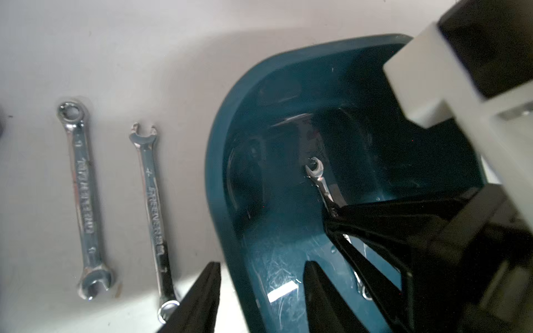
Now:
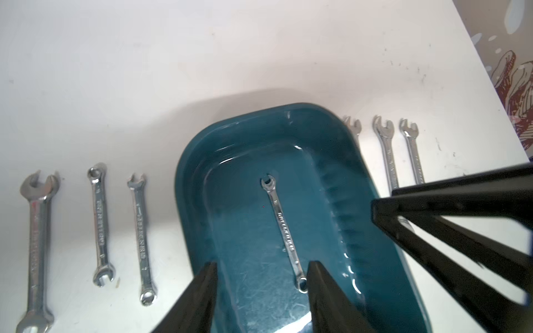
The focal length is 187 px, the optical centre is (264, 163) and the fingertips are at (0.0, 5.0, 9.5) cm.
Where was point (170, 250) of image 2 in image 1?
[198, 243]
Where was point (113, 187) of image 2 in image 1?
[103, 140]
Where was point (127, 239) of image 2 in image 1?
[132, 225]
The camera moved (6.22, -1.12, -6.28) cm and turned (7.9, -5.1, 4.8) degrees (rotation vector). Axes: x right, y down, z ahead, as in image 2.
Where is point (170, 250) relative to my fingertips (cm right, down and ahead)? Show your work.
Same point in image 1: (198, 243)
Lens distortion: small
Corrected for the turn = (198, 243) rotated by (-7.9, 5.1, -4.8) degrees = (220, 278)
Parallax in x = 220 - 170 = 50 px
Pixels from centre = 220 - 264 = -44 px
Depth = (focal length * move right - pixels from centre * move ahead) / parallax = (187 * 6.22 - (-44) * (-6.28)) / 50 = (1163.14 - 276.32) / 50 = 886.82 / 50 = 17.7 cm
Right of the camera ~ -8.9 cm
Down from the camera ~ 7.8 cm
Offset = (right, down, depth) - fingertips = (-8.9, 7.8, 17.7) - (0.0, 5.0, 9.5) = (-8.9, 2.8, 8.2) cm
Would closing now pinch that exact spot? no
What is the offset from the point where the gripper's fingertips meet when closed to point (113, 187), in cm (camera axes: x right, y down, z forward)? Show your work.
Same point in image 1: (103, 140)
Lens distortion: small
Corrected for the turn = (103, 140) rotated by (-7.9, 5.1, -4.8) degrees = (130, 178)
Parallax in x = 130 - 113 = 17 px
Pixels from centre = 130 - 264 = -134 px
Depth = (focal length * move right - pixels from centre * move ahead) / parallax = (187 * 6.22 - (-134) * (-6.28)) / 17 = (1163.14 - 841.52) / 17 = 321.62 / 17 = 18.9 cm
Right of the camera = (x - centre x) * depth / focal length = (113 - 264) * 18.9 / 187 = -15.3 cm
Down from the camera = (y - centre y) * depth / focal length = (187 - 163) * 18.9 / 187 = 2.4 cm
Offset = (right, down, depth) - fingertips = (-15.3, 2.4, 18.9) - (0.0, 5.0, 9.5) = (-15.3, -2.6, 9.4) cm
Would closing now pinch that exact spot? no
